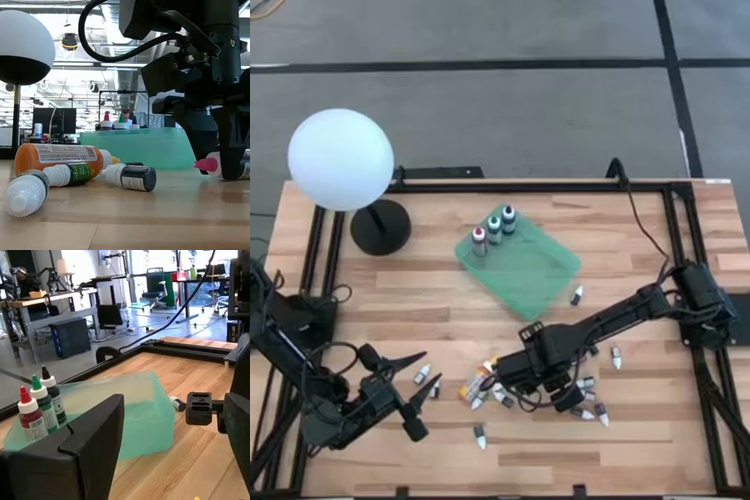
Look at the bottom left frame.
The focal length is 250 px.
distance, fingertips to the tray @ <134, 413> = 0.416 m
